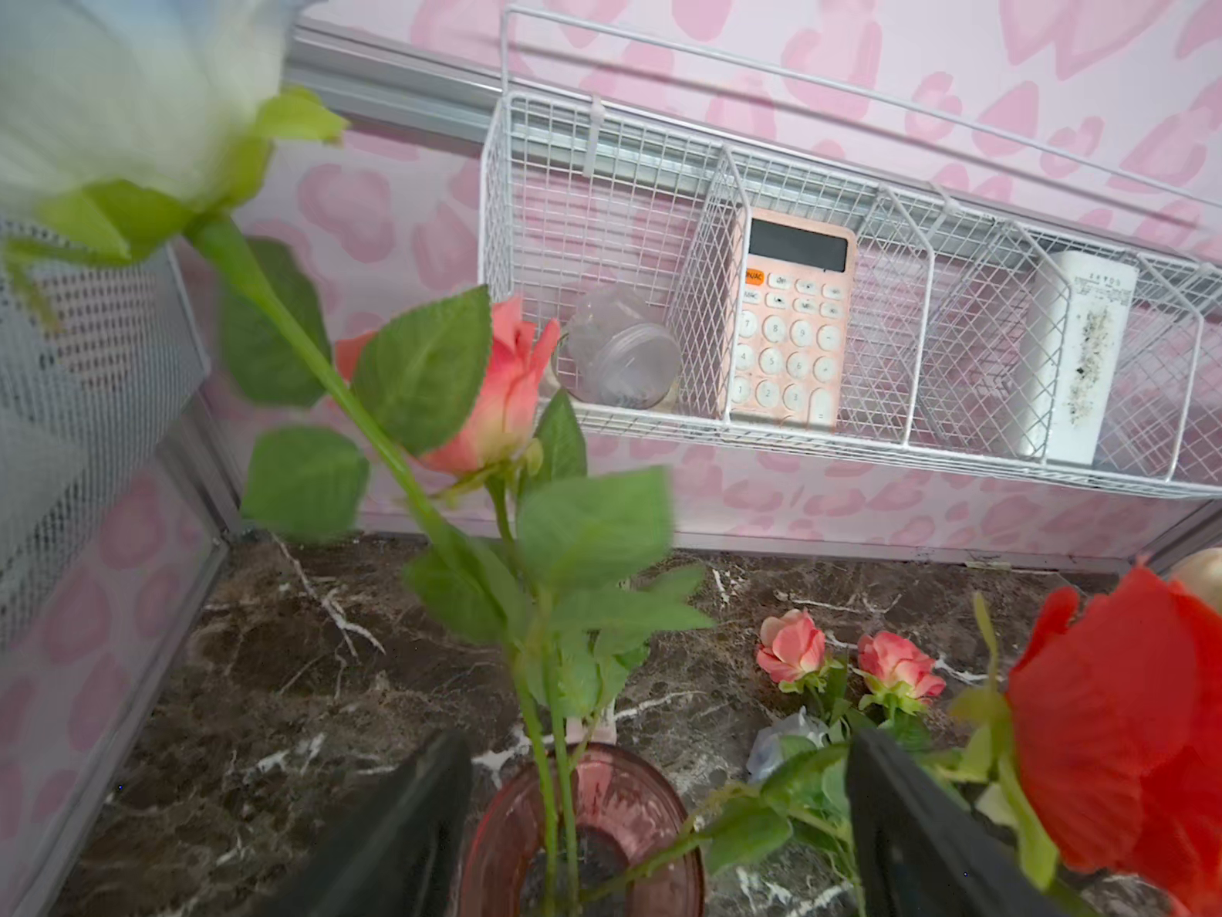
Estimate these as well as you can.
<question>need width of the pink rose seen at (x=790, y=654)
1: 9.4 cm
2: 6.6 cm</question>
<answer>2</answer>
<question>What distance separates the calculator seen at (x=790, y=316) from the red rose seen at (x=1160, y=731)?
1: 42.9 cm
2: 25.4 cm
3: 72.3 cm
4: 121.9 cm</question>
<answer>2</answer>
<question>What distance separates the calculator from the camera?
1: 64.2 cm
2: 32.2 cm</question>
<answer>2</answer>
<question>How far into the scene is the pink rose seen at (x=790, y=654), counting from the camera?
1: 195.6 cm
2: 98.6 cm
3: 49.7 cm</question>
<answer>3</answer>
